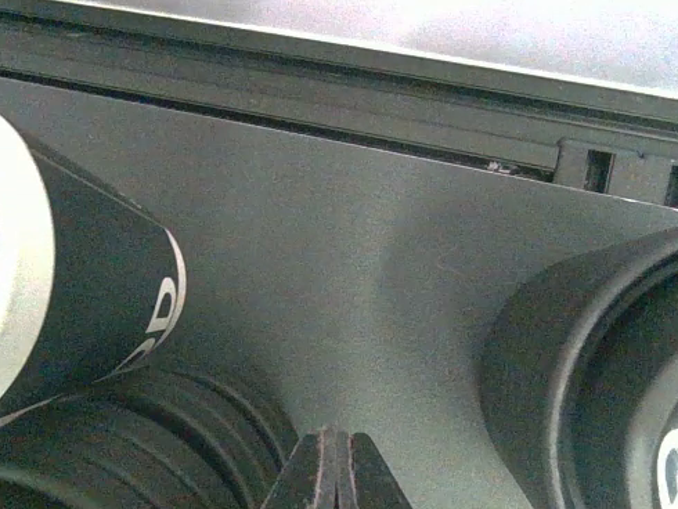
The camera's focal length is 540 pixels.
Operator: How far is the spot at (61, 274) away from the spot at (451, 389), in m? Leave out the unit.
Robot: 0.128
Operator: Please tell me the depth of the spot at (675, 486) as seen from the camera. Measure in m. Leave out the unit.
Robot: 0.089
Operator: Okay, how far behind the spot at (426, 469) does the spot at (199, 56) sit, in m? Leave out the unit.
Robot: 0.080
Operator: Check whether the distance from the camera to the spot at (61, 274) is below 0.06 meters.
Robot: no
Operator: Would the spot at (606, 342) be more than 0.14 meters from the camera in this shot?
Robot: no
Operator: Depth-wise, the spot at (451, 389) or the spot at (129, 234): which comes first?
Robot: spot at (129, 234)
